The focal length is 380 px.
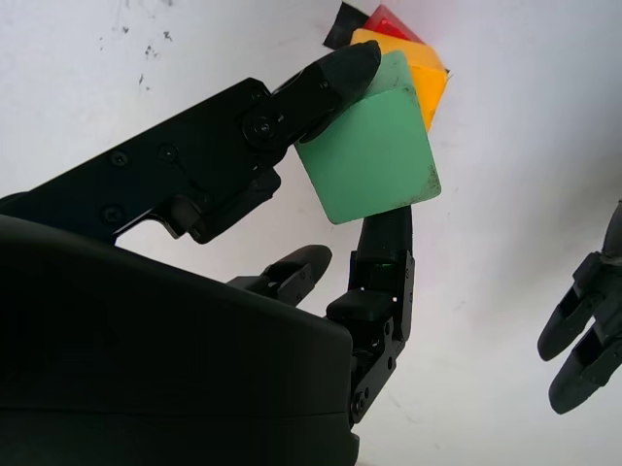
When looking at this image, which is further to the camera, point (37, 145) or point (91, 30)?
point (37, 145)

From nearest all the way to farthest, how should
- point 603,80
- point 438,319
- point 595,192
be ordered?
1. point 603,80
2. point 595,192
3. point 438,319

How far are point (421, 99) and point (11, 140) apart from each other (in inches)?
14.00

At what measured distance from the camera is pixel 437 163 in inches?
12.14

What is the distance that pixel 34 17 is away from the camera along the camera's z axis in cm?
27.1

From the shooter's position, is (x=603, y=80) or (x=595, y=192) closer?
(x=603, y=80)

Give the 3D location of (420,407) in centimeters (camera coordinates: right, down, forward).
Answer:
(14.1, 24.1, 52.9)

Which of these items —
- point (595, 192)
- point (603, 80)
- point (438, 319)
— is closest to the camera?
point (603, 80)

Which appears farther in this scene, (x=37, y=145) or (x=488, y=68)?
(x=37, y=145)

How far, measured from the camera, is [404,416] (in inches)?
21.63

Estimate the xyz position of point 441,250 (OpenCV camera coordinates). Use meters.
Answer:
(0.116, 0.016, 0.361)

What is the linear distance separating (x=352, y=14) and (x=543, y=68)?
13.5 centimetres

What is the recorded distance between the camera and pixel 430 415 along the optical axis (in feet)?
1.768

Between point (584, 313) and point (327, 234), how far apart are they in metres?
0.211

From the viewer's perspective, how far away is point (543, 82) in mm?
263

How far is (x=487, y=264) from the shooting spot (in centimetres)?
36.6

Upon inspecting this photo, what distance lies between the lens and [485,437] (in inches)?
22.08

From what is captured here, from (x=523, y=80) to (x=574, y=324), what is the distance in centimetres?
17.8

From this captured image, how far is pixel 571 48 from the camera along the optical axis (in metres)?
0.249

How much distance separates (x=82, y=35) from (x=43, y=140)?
109 mm

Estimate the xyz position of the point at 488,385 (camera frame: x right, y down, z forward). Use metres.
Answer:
(0.216, 0.194, 0.484)

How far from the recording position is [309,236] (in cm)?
36.6

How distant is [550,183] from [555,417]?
377mm
